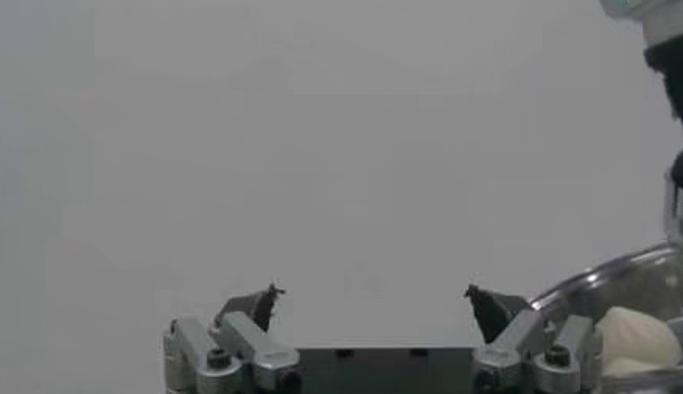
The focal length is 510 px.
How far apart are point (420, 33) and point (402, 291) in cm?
35.2

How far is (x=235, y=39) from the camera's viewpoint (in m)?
0.68

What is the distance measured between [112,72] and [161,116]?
0.09 m

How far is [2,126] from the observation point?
26.09 inches

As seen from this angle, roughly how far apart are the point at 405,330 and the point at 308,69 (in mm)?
372

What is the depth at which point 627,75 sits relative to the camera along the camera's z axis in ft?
2.34

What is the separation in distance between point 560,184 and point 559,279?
5.08 inches

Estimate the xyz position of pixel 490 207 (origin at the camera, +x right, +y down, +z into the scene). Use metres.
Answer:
(0.203, 0.014, 0.694)

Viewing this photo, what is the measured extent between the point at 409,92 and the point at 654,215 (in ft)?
1.25

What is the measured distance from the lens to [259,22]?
685 millimetres

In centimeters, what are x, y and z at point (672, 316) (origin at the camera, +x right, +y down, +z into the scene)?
(31.6, 11.4, 48.4)

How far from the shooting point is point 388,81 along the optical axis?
69.3cm

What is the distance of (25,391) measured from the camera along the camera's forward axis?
2.166 feet

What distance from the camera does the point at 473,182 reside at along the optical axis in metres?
0.69

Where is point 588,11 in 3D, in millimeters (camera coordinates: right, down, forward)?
(354, -264, 715)

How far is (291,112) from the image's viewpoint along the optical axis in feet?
2.25

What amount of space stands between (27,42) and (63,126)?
121 millimetres

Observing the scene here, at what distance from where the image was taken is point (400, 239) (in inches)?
27.05
